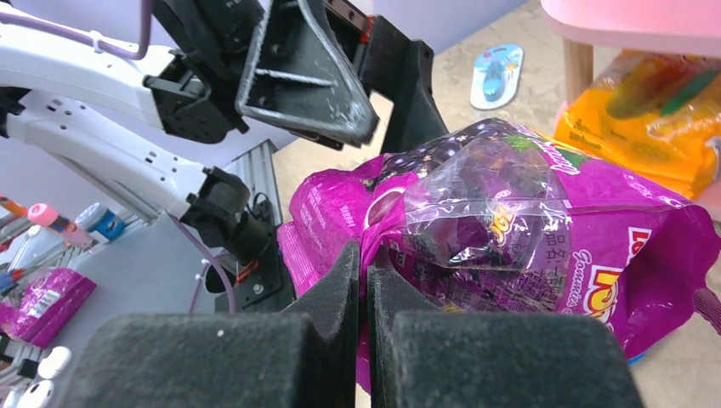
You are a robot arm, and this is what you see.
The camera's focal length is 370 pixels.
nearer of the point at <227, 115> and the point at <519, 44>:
The point at <227, 115>.
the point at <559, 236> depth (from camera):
4.6 inches.
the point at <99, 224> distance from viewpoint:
31.1 inches.
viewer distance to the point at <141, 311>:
24.3 inches.
